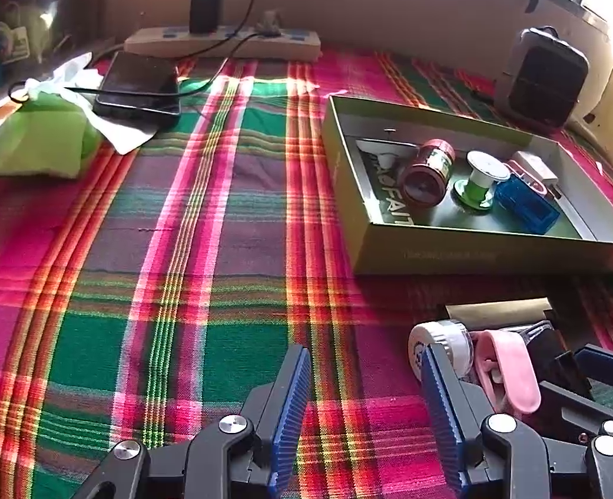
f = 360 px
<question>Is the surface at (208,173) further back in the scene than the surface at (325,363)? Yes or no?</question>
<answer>Yes.</answer>
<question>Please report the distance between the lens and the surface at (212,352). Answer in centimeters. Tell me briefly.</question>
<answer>15.0 cm, roughly.</answer>
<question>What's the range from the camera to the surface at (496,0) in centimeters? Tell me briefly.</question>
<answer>About 43.6 cm from the camera.</answer>
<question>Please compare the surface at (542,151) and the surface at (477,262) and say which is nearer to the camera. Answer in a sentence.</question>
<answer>The closer one is the surface at (477,262).</answer>
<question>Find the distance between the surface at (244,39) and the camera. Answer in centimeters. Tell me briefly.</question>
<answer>About 38.2 cm from the camera.</answer>
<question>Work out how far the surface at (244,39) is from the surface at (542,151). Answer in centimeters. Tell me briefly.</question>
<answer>35.9 cm</answer>
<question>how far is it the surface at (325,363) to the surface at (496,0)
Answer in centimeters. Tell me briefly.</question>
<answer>Roughly 61.9 cm.</answer>
